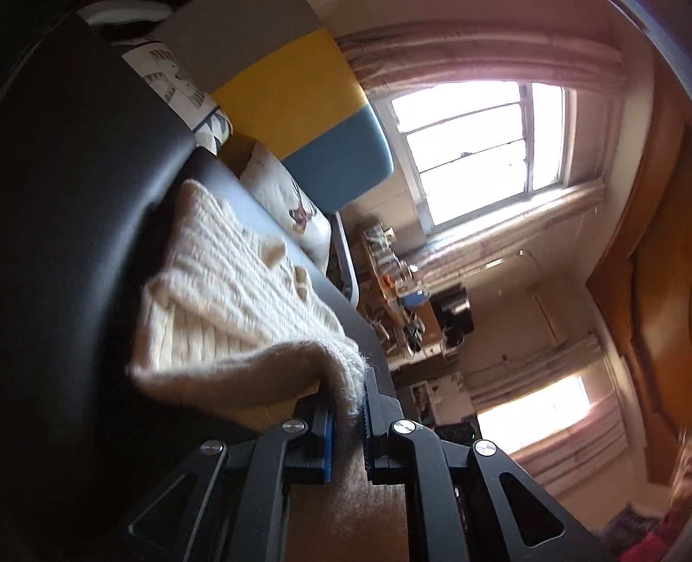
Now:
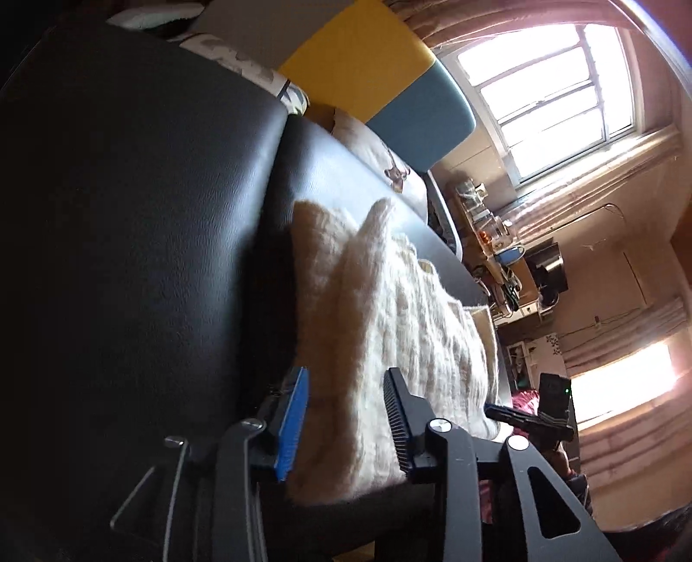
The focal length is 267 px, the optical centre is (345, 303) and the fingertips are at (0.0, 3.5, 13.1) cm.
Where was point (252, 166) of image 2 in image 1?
[144, 195]
